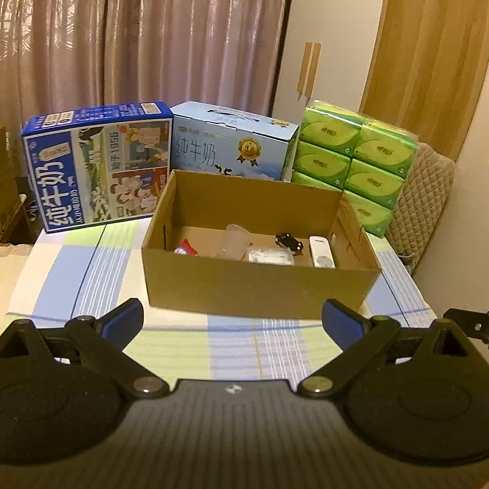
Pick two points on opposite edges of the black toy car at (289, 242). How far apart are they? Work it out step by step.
Physical size ≈ 6.3 cm
Edge pixels: (276, 234), (302, 251)
Apparent size = √((302 − 276)² + (251 − 234)²) = 31 px
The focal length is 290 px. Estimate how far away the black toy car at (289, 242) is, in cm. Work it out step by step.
Distance from the camera = focal length × physical size ÷ apparent size = 290 × 6.3 ÷ 31 = 58.9 cm
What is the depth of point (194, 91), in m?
1.307
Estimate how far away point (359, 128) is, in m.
0.532
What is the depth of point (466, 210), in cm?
76.8
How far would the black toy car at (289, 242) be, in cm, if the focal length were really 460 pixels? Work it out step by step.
Distance from the camera = focal length × physical size ÷ apparent size = 460 × 6.3 ÷ 31 = 93.5 cm
